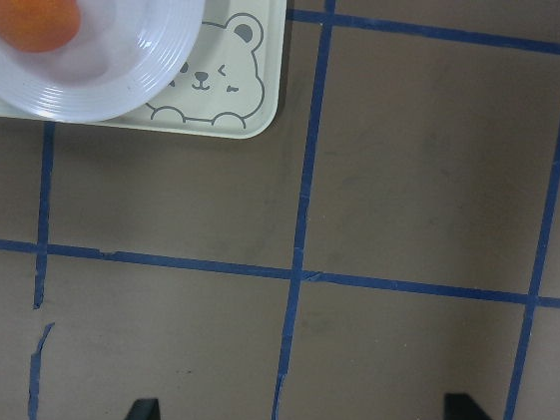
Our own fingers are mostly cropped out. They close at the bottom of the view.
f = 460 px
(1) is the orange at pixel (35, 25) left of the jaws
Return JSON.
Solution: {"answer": true}
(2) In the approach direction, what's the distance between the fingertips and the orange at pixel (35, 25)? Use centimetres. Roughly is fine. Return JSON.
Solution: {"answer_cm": 24}
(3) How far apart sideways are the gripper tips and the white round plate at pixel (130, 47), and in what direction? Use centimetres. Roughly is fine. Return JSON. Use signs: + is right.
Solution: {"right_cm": -13}
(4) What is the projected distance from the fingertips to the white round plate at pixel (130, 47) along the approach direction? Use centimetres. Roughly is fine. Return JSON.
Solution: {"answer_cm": 28}
